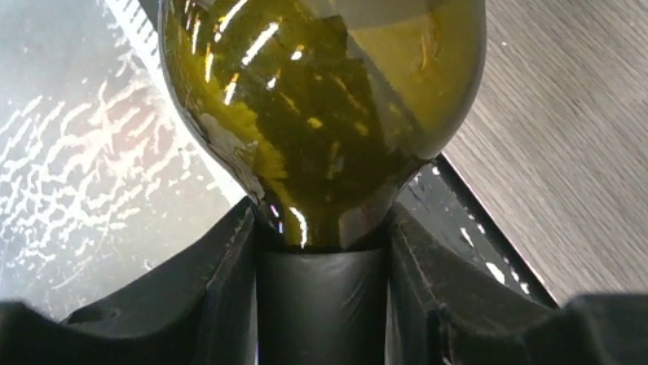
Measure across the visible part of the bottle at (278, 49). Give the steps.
Real size ≈ 6.5 cm
Endpoints: (162, 49), (484, 49)
Size in the image = 484 − 162 = 322 px
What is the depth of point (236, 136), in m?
0.107
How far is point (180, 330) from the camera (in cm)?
6.7
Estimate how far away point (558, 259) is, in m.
0.257
